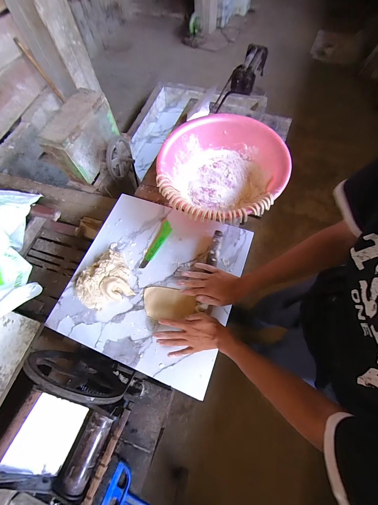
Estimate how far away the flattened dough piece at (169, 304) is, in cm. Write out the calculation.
Edges: (143, 303), (196, 303)
True size across the view ≈ 15.4 cm
Size in the image = 196 − 143 = 53 px
Focal length ≈ 200 px
Distance = focal length × true size ÷ size in the image = 200 × 15.4 ÷ 53 = 58.1 cm
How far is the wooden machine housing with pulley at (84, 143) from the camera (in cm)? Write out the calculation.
Edges: (108, 103), (57, 164)
True size across the view ≈ 37.0 cm
Size in the image = √((108 − 57)² + (164 − 103)²) = 80 px
Distance = focal length × true size ÷ size in the image = 200 × 37.0 ÷ 80 = 92.5 cm
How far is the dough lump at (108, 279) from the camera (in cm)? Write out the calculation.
Edges: (75, 293), (129, 269)
True size across the view ≈ 17.6 cm
Size in the image = √((129 − 75)² + (293 − 269)²) = 59 px
Distance = focal length × true size ÷ size in the image = 200 × 17.6 ÷ 59 = 59.7 cm
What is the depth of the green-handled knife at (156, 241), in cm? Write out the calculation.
Edges: (168, 221), (143, 268)
True size across the view ≈ 17.3 cm
Size in the image = √((168 − 143)² + (268 − 221)²) = 53 px
Distance = focal length × true size ÷ size in the image = 200 × 17.3 ÷ 53 = 65.3 cm
